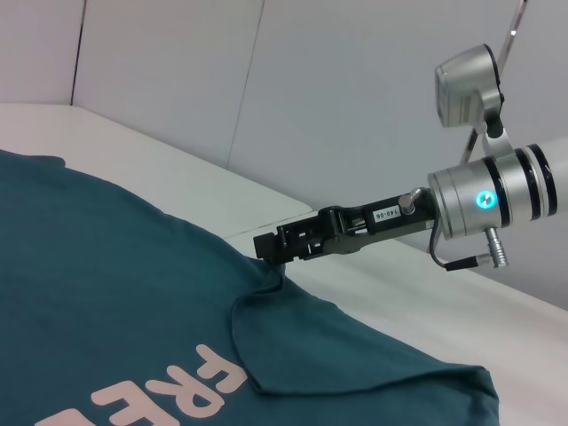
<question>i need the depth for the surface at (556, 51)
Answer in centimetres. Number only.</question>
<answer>71.2</answer>
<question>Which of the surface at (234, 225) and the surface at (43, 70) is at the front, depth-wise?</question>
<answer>surface at (234, 225)</answer>
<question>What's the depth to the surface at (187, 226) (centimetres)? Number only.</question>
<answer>63.9</answer>
